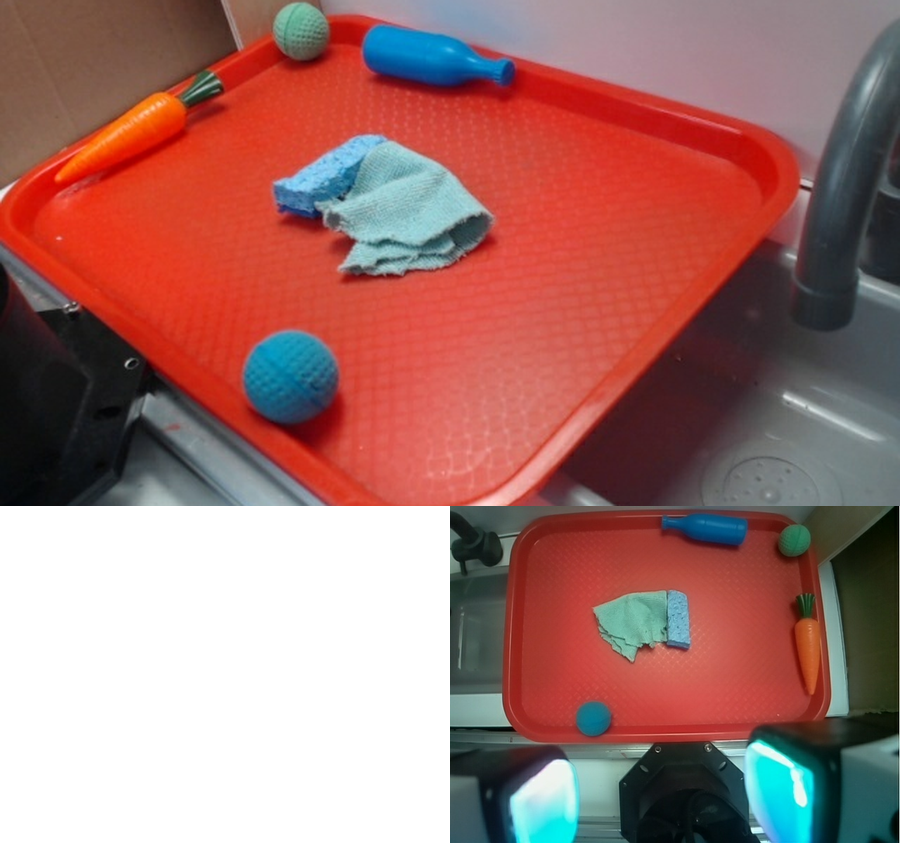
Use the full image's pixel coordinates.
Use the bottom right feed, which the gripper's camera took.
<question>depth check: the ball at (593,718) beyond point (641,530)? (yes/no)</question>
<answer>no</answer>
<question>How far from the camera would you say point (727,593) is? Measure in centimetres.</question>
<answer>31.4</answer>
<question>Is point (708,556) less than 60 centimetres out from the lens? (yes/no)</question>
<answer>yes</answer>
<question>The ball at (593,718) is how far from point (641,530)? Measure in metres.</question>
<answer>0.268</answer>
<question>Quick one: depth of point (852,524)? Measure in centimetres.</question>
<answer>23.8</answer>
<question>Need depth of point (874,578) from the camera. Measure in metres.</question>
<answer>0.255</answer>
